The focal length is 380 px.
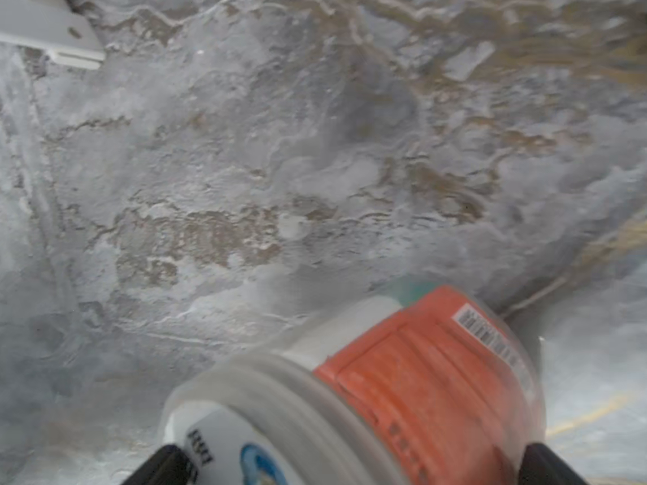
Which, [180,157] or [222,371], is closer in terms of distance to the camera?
[222,371]

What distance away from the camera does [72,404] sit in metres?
0.29

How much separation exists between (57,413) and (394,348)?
319 mm

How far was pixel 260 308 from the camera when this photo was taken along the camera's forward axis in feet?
0.63

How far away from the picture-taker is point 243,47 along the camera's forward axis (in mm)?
168

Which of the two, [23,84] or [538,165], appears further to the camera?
[23,84]

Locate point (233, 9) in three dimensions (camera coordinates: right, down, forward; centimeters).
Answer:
(-3.7, -9.2, 16.7)

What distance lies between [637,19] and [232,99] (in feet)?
0.49

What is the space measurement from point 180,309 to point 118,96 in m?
0.11

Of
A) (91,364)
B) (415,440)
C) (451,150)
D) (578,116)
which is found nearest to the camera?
(415,440)

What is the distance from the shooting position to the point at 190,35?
0.18m

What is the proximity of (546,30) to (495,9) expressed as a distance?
17 mm

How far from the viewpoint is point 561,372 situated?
0.13 meters

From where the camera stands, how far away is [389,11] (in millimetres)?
137

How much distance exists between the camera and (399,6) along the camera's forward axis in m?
0.14

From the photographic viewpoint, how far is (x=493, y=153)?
0.13 metres

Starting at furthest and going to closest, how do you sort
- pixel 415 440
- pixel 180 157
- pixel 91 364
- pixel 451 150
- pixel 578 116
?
pixel 91 364 → pixel 180 157 → pixel 451 150 → pixel 578 116 → pixel 415 440

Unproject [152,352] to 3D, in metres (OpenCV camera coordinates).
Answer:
(-0.102, 0.062, 0.238)

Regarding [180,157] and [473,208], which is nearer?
[473,208]

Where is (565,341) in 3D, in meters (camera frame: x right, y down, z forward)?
(0.088, 0.033, 0.129)

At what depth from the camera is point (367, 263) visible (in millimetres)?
160

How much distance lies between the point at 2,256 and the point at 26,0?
0.18 meters

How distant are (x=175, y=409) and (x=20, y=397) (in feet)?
1.05
